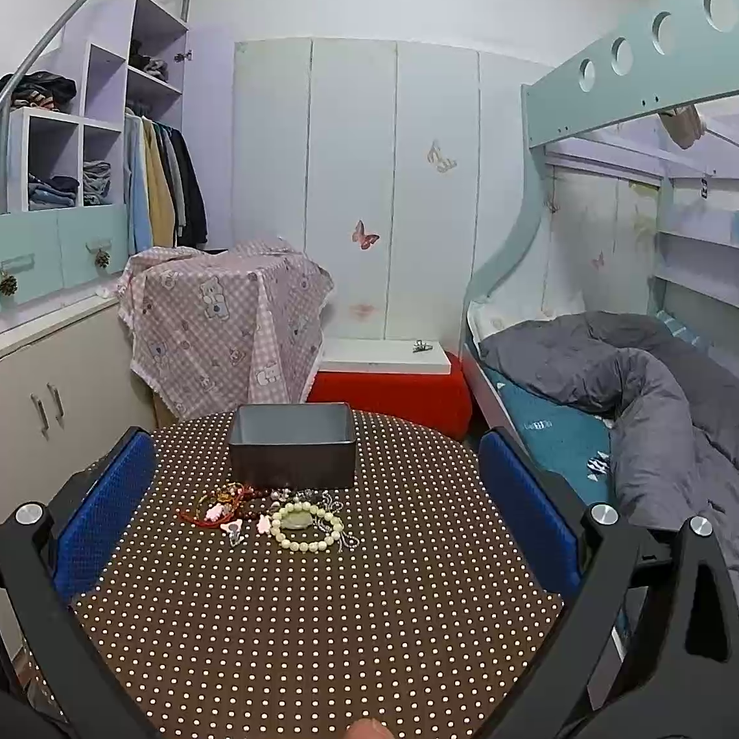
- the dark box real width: 6 inches
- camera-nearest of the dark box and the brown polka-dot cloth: the brown polka-dot cloth
